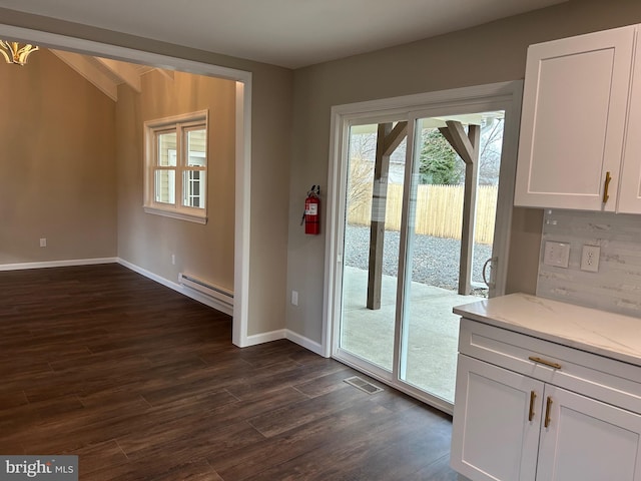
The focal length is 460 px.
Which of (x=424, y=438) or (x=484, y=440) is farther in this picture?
(x=424, y=438)

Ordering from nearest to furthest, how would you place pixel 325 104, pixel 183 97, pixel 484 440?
pixel 484 440
pixel 325 104
pixel 183 97

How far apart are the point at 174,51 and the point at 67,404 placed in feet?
8.52

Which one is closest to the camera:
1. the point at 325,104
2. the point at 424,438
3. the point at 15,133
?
the point at 424,438

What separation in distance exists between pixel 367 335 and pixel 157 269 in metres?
3.87

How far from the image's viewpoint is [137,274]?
22.7 ft

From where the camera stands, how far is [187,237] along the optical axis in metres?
5.79

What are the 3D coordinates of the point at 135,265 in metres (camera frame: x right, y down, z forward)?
(-2.86, 0.38, 7.17)

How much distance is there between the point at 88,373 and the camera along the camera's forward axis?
11.5 ft

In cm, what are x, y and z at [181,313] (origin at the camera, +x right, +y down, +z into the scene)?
(-153, 80, 510)

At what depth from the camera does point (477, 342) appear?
2154 mm

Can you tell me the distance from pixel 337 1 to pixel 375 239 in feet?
5.63

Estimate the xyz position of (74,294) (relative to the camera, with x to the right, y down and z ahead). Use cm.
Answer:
(-303, 66, 570)

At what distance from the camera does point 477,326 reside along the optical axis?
2.15 meters

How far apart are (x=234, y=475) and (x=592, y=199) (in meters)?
2.15

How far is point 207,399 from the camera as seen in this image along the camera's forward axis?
3152 mm

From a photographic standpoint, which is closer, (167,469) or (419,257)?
(167,469)

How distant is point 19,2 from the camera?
2734 mm

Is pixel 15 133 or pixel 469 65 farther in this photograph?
pixel 15 133

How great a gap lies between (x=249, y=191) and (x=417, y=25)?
193cm

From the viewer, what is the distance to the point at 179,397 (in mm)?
3166

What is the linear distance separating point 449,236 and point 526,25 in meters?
1.30

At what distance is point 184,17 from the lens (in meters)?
2.88
